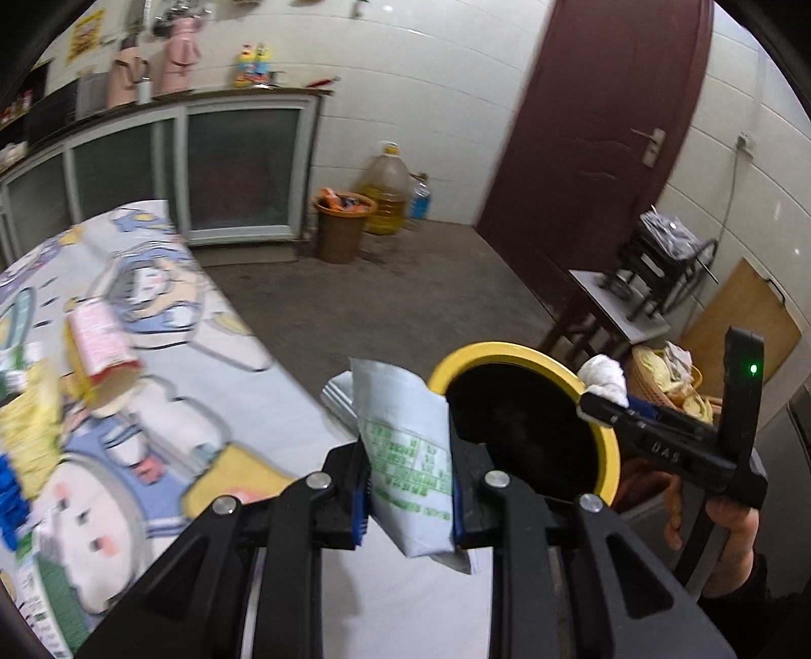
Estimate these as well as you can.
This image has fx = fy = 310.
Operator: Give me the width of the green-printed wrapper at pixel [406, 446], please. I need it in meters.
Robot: 0.024 m
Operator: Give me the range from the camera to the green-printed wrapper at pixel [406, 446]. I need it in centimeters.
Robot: 8.4 cm
